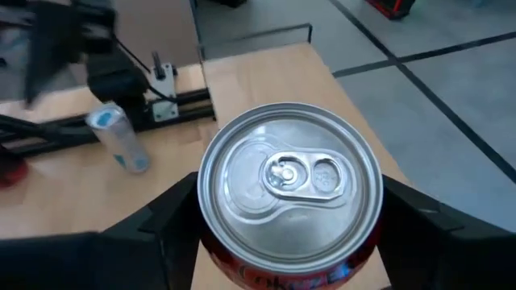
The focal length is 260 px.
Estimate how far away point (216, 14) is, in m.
2.719
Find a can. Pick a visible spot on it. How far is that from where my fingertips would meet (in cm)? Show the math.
Where the fingertips would meet: at (282, 189), depth ≈ 10.9 cm
Can: at (291, 188), depth ≈ 7.9 cm
Ahead = object depth - fingertip depth = 7.9 - 10.9 = -3.0 cm
Right of the fingertips ≈ 0.0 cm
Down from the fingertips ≈ -0.6 cm
Straight-line distance = sqrt(ahead^2 + right^2 + down^2) = sqrt((-3.0)^2 + 0.0^2 + (-0.6)^2) = 3.1 cm
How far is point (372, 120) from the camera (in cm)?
170.4
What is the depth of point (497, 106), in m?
1.753
